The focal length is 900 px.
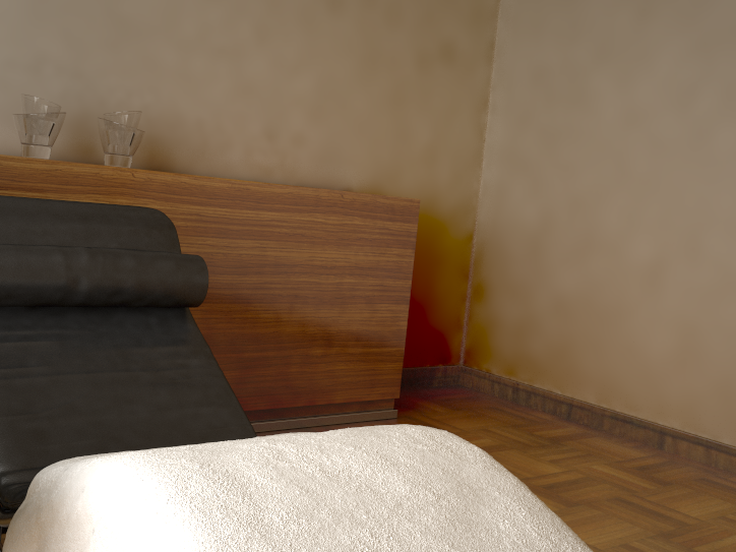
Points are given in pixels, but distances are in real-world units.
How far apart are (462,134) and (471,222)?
439 mm

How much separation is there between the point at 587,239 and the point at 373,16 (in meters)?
1.36

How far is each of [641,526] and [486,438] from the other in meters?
0.90

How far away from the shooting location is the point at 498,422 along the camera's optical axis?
3.82 m

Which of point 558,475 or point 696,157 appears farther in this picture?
point 696,157

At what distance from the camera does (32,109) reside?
2.74 m

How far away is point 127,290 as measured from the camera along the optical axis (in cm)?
207

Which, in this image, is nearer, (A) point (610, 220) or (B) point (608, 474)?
(B) point (608, 474)

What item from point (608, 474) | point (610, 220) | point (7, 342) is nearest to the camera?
point (7, 342)

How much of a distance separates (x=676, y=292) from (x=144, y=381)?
2.36 metres

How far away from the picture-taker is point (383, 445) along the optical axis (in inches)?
55.5

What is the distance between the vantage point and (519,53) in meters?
4.26

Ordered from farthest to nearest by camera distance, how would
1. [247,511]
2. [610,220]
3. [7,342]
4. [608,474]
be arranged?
[610,220] > [608,474] > [7,342] > [247,511]

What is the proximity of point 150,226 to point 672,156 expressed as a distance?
2.26 metres

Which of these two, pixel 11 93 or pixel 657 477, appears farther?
pixel 657 477

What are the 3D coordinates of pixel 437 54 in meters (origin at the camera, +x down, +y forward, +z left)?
(-1.04, 4.15, -0.33)

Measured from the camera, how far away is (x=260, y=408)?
3.27 meters

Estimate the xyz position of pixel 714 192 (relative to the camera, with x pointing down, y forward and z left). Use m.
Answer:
(-0.33, 3.47, -1.35)

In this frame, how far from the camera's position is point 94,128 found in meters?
3.19

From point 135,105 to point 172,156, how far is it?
0.78 feet

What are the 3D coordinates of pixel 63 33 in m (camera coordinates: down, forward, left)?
(-0.84, 3.07, 1.05)

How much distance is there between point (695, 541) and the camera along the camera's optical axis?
2.63 m

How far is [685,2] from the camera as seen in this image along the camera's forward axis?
3.57 meters
